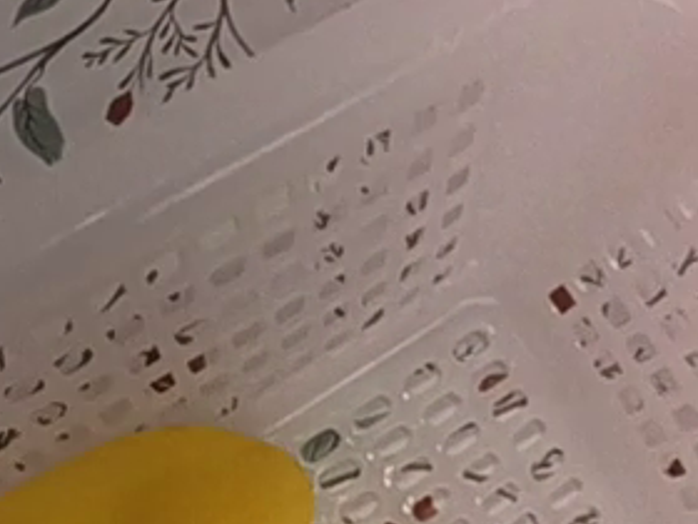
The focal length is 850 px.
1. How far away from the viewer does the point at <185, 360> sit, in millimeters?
Around 168 mm
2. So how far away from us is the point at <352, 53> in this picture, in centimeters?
Around 13 cm
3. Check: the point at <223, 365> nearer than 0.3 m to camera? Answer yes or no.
Yes
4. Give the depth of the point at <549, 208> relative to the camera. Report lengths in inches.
Around 8 in
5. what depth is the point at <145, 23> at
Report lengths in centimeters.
Around 25 cm
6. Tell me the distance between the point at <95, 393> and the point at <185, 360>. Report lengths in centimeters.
Around 2 cm
